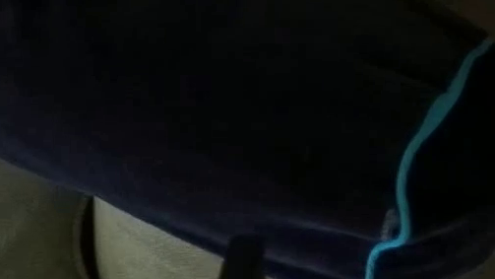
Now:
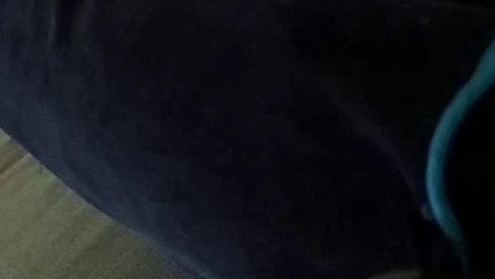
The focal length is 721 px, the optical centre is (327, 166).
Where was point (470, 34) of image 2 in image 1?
[393, 105]
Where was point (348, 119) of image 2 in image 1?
[316, 146]
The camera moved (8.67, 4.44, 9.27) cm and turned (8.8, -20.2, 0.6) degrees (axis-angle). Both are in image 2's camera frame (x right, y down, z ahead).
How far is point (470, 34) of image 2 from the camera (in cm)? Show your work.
Same point in image 1: (393, 105)
Lens distortion: small
Without the rotation = (393, 105) rotated by (-8.8, 20.2, -0.6) degrees = (670, 214)
Shift in x = 670 − 470 = 200 px
Pixels from centre = 670 − 327 = 343 px
Depth = (focal length × move right − pixels from centre × move ahead) ÷ shift = (721 × 8.67 − 343 × 9.27) ÷ 200 = (6251.07 − 3179.61) ÷ 200 = 3071.46 ÷ 200 = 15.4 cm
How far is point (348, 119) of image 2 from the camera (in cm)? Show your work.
Same point in image 1: (316, 146)
Lens distortion: small
Without the rotation = (316, 146) rotated by (-8.8, 20.2, -0.6) degrees = (582, 259)
Shift in x = 582 − 348 = 234 px
Pixels from centre = 582 − 327 = 255 px
Depth = (focal length × move right − pixels from centre × move ahead) ÷ shift = (721 × 8.67 − 255 × 9.27) ÷ 234 = (6251.07 − 2363.85) ÷ 234 = 3887.22 ÷ 234 = 16.6 cm
